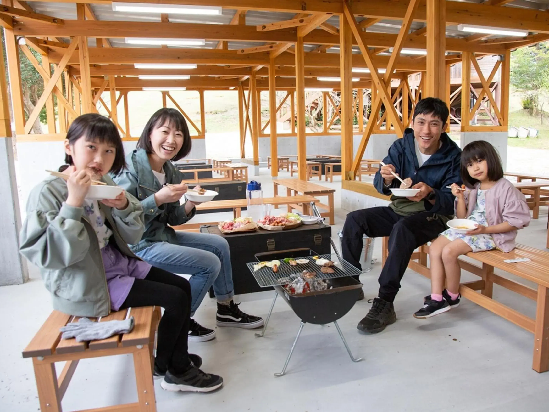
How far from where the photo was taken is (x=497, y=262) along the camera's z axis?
2356 mm

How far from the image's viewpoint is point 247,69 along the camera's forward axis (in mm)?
11955

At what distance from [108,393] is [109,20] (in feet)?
22.5

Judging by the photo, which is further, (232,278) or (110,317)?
(232,278)

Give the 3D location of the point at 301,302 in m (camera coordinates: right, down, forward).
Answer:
(0.13, 0.48, 2.01)

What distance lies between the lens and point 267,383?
6.71 ft

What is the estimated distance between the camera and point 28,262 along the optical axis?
401cm

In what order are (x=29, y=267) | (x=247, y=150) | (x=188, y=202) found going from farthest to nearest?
(x=247, y=150), (x=29, y=267), (x=188, y=202)

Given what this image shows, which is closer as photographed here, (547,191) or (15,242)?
(15,242)

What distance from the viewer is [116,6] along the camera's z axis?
16.9ft

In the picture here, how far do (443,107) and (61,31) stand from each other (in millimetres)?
6323

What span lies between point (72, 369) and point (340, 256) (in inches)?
72.5

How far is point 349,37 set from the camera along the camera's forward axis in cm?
584

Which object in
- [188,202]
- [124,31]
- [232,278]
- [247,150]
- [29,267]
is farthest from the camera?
[247,150]

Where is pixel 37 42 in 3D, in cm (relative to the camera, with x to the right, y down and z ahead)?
(-445, -307, 767)

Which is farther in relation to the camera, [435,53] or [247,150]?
[247,150]

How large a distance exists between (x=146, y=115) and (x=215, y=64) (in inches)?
980

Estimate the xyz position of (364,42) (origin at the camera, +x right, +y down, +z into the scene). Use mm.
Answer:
(1206, -2199, 5483)

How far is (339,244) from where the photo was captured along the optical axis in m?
4.61

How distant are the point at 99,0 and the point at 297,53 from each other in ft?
12.7

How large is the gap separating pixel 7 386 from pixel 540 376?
269cm

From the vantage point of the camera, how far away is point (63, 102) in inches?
313

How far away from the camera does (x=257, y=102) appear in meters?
14.5
